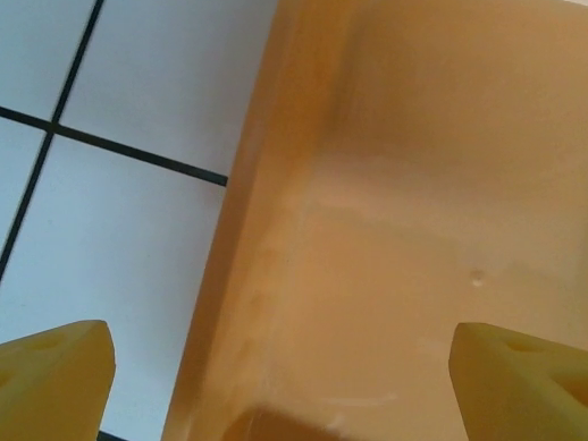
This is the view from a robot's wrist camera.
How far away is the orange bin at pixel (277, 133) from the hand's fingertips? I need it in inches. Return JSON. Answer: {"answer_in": 3.5}
